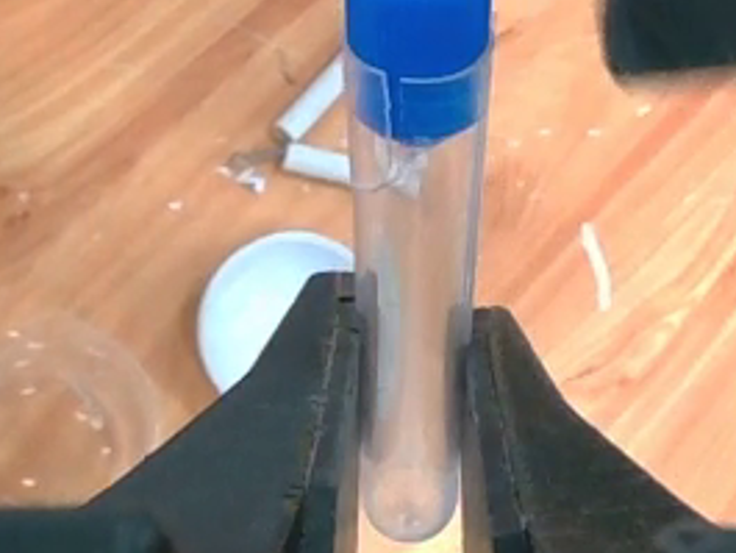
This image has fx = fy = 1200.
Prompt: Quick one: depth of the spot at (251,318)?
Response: The spot at (251,318) sits about 15.8 inches away.

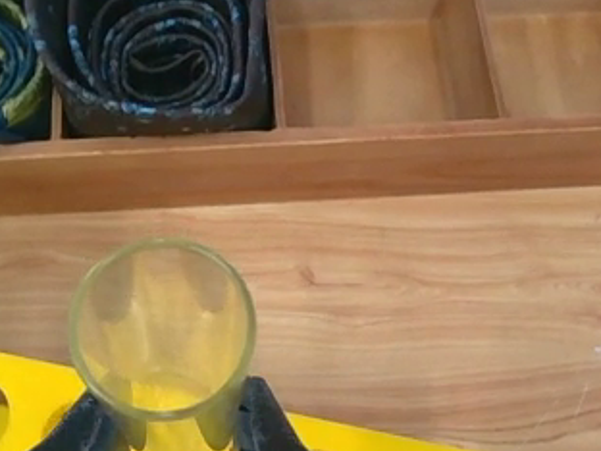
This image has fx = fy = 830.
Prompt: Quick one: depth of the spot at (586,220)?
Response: The spot at (586,220) sits about 14.3 inches away.

